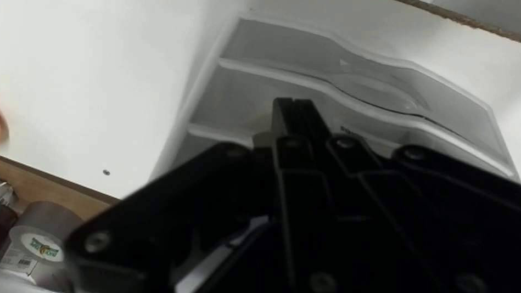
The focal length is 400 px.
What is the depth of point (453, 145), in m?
0.187
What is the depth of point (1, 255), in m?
0.611
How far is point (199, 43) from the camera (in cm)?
27.6
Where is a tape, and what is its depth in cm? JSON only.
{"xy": [47, 222], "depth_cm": 59.8}
